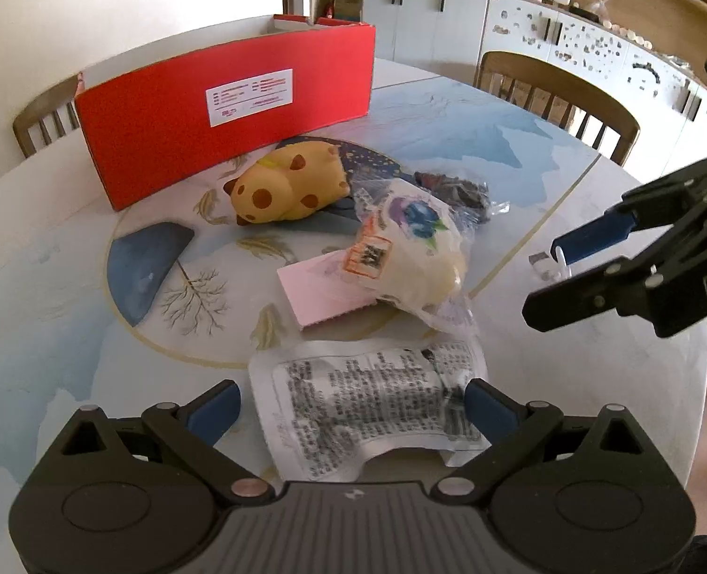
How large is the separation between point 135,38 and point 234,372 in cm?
123.3

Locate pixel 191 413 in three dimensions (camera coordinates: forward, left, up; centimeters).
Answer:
(9.6, 5.0, -3.9)

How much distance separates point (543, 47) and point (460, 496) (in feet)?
7.134

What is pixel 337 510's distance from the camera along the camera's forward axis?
52mm

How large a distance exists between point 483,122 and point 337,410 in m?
0.394

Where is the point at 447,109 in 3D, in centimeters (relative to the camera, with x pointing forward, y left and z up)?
(40.5, -12.2, 23.1)

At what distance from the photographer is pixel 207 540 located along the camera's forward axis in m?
0.042

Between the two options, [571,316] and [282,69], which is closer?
[571,316]

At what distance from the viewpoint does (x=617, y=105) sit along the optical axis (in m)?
0.583

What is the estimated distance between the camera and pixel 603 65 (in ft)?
3.943

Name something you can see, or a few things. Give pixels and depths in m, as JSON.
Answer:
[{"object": "white printed packet", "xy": [371, 400], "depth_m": 0.141}, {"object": "yellow spotted plush toy", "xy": [286, 187], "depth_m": 0.208}, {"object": "red box", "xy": [226, 108], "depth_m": 0.257}, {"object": "bagged blueberry bun", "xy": [404, 249], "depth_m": 0.156}]

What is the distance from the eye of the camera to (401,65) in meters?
0.555

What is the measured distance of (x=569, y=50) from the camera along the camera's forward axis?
1.297m

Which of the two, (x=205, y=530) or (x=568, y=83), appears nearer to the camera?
(x=205, y=530)

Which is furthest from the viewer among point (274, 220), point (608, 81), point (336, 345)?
point (608, 81)

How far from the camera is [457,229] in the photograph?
7.18 inches

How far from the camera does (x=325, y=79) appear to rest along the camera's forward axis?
0.298m

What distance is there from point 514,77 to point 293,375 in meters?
0.964
